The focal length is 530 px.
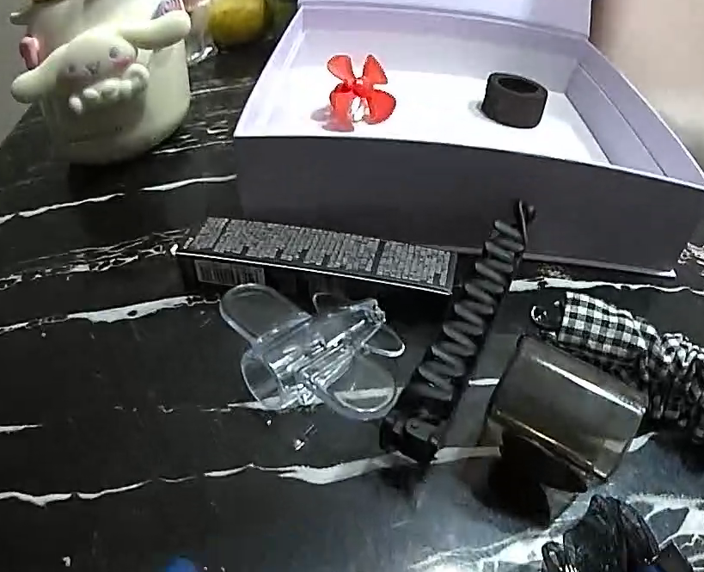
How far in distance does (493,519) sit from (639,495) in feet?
0.194

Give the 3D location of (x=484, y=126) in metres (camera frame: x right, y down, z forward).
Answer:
(0.085, -0.111, 0.340)

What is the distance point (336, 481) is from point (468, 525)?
4.7cm

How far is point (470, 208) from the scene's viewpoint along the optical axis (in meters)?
0.231

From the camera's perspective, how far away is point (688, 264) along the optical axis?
0.260 meters

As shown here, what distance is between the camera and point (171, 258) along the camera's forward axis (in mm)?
245

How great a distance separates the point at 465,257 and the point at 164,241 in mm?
147

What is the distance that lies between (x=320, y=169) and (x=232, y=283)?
0.061 m

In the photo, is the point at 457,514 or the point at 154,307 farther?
the point at 154,307

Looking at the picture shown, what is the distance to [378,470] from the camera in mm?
169

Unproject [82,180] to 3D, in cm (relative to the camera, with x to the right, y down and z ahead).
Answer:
(-16.9, -7.4, 30.1)

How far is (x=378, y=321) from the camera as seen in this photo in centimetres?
20.4

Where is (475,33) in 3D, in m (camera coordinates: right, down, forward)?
(0.089, -0.203, 0.374)

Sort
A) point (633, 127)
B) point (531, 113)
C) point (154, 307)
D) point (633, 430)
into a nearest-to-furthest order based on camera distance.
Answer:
point (633, 430) → point (154, 307) → point (633, 127) → point (531, 113)

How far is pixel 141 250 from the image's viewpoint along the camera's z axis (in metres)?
0.250

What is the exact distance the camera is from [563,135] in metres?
0.345

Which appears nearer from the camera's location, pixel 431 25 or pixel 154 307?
pixel 154 307

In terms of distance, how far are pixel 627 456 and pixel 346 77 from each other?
0.856ft

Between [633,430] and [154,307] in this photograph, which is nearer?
[633,430]

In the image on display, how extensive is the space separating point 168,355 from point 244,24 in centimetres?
35.9

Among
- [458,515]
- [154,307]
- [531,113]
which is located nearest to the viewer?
[458,515]

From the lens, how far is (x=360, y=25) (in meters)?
0.376

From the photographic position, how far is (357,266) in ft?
0.697
